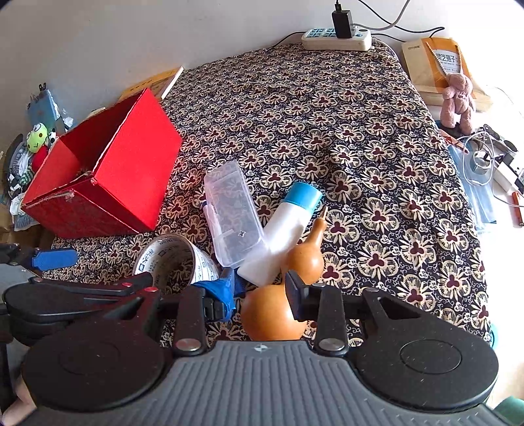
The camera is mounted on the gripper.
Of the flowered bedspread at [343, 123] and the red cardboard box, the shallower in depth is the red cardboard box.
In reality, the blue cap at [304, 196] is 3.5 centimetres wide.
